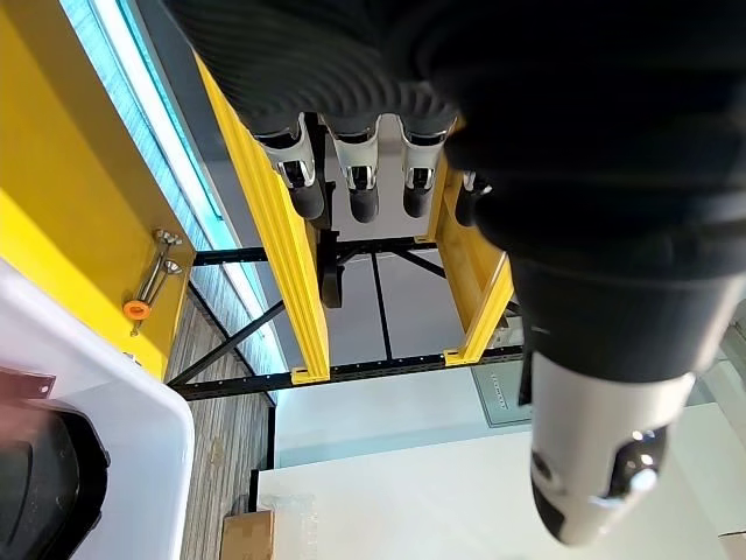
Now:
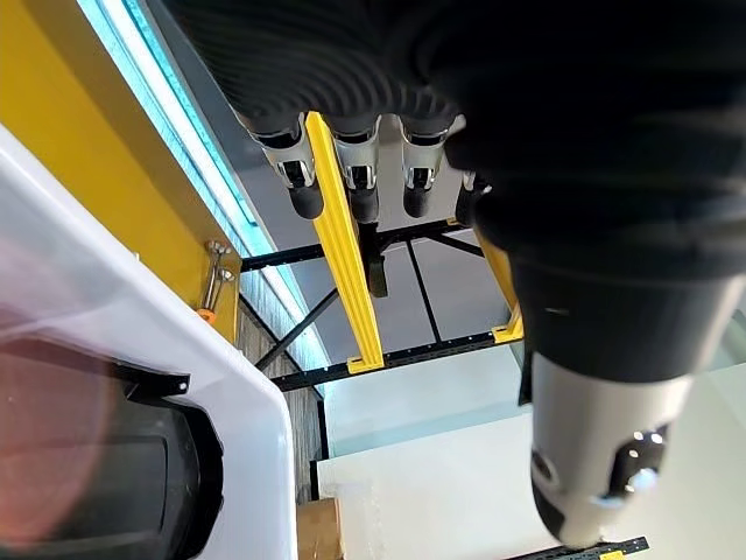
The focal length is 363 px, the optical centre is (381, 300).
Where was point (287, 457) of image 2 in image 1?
[183, 474]
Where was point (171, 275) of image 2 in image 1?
[106, 261]
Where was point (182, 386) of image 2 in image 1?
[43, 389]
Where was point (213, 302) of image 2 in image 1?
[153, 294]
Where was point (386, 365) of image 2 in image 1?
[332, 379]
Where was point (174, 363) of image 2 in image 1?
[34, 363]
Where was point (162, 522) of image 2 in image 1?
[15, 537]
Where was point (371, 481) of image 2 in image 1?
[313, 495]
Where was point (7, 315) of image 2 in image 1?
out of view
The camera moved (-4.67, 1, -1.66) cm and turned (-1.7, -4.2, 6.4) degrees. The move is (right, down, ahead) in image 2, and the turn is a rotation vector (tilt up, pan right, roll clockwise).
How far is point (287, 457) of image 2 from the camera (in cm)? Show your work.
Same point in image 1: (183, 474)
Lens distortion: small
With the camera's turn undone = (183, 474) rotated by (1.7, 4.2, -6.4) degrees = (237, 474)
Parallax in x = 237 - 287 = -50 px
Pixels from centre = 237 - 381 = -144 px
Depth = (focal length * move right - pixels from centre * move ahead) / parallax = (363 * (-4.67) - (-144) * (-1.66)) / (-50) = (-1695.21 - 239.04) / (-50) = -1934.25 / (-50) = 38.7 cm
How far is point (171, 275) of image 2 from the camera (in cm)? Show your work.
Same point in image 1: (106, 261)
Lens distortion: small
With the camera's turn undone = (106, 261) rotated by (1.7, 4.2, -6.4) degrees = (142, 280)
Parallax in x = 142 - 171 = -29 px
Pixels from centre = 142 - 381 = -239 px
Depth = (focal length * move right - pixels from centre * move ahead) / parallax = (363 * (-4.67) - (-239) * (-1.66)) / (-29) = (-1695.21 - 396.74) / (-29) = -2091.95 / (-29) = 72.1 cm
